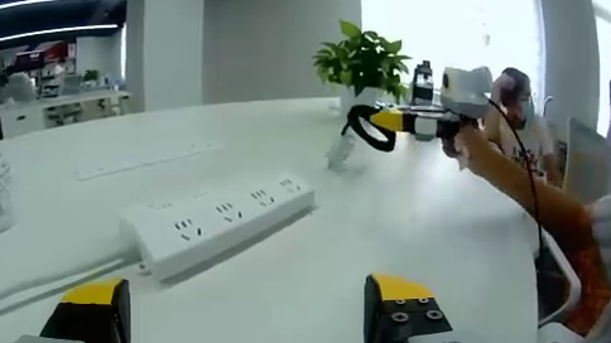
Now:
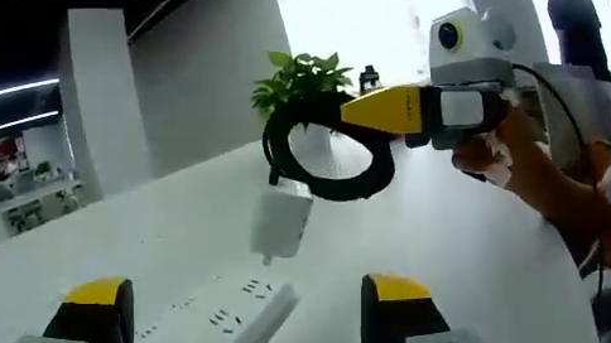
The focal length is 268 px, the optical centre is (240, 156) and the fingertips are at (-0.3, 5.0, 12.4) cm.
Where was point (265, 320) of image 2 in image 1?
[266, 222]
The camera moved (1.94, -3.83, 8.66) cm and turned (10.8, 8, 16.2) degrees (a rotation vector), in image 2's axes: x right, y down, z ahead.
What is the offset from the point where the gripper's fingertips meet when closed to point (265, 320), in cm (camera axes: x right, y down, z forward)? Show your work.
Match in image 1: (266, 222)
Lens distortion: too large to triangulate
Depth by eye ≈ 19.0 cm
Right of the camera ≈ 2.1 cm
Down from the camera ≈ 13.6 cm
Offset = (right, down, depth) - fingertips = (2.1, 13.6, 19.0) - (-0.3, 5.0, 12.4) = (2.4, 8.6, 6.6) cm
Between the fingers? no
